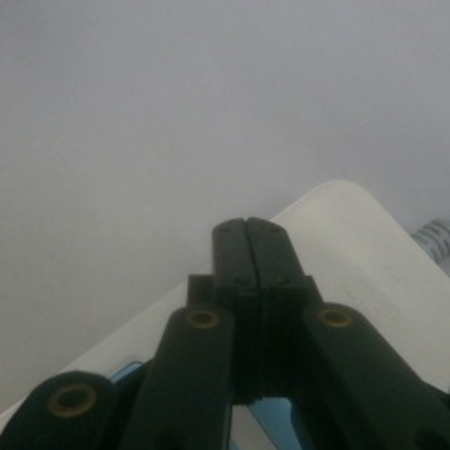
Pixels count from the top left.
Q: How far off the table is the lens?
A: It's 15.0 cm up.
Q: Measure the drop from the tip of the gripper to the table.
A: The drop is 4.1 cm.
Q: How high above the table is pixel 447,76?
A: Its height is 0.0 cm.
